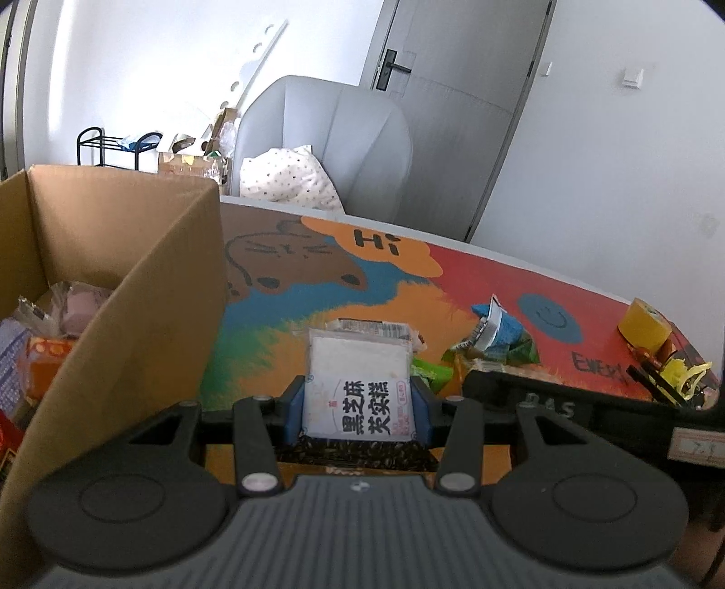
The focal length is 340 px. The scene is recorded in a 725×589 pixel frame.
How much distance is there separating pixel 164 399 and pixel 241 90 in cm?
177.5

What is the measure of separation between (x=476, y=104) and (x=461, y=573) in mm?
1928

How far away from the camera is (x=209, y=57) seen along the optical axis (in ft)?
4.270

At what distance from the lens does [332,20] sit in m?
1.247

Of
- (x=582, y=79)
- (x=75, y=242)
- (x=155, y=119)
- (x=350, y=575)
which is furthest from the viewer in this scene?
(x=155, y=119)

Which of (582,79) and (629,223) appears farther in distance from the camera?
(582,79)

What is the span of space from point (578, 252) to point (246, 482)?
1.275 metres

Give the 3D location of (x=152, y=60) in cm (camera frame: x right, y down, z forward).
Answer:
(-117.2, -137.7, 126.0)

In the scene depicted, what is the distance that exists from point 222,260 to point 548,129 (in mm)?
1636

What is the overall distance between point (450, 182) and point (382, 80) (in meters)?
0.680

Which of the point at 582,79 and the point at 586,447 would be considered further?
the point at 582,79

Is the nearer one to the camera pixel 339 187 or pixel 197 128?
pixel 339 187

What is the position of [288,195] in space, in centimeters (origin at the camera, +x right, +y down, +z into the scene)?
(-17.5, -26.9, 79.9)

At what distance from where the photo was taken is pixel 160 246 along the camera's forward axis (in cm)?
9.8

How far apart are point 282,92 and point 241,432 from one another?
3.080 feet

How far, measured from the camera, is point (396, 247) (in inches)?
14.83

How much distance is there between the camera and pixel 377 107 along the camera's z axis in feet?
2.670

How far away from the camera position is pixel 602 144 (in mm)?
888

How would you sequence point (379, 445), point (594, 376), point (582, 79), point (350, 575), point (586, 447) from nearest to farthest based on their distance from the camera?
1. point (350, 575)
2. point (586, 447)
3. point (379, 445)
4. point (594, 376)
5. point (582, 79)

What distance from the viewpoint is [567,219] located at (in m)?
1.092

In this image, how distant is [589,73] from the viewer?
0.908 meters

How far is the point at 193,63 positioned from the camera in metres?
1.308

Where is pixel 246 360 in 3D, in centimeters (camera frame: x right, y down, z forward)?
(-7.0, 3.5, 19.9)
